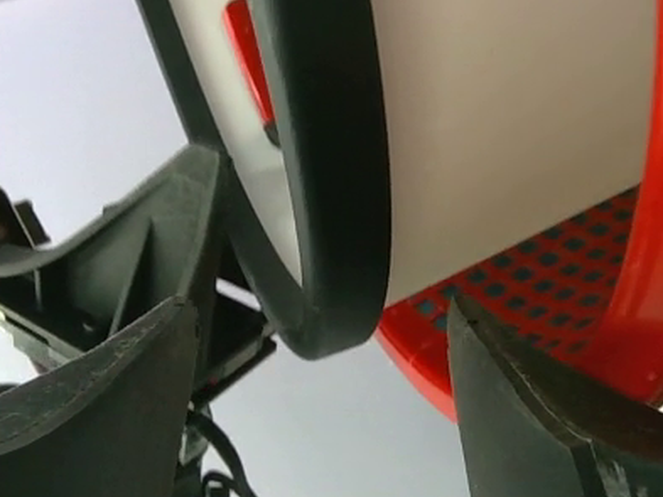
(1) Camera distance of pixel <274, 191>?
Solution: I'd say 22.1 centimetres.
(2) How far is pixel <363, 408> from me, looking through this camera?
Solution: About 66.8 centimetres.
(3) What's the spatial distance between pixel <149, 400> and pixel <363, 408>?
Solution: Somewhere around 57.3 centimetres.
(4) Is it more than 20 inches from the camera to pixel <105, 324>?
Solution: No.
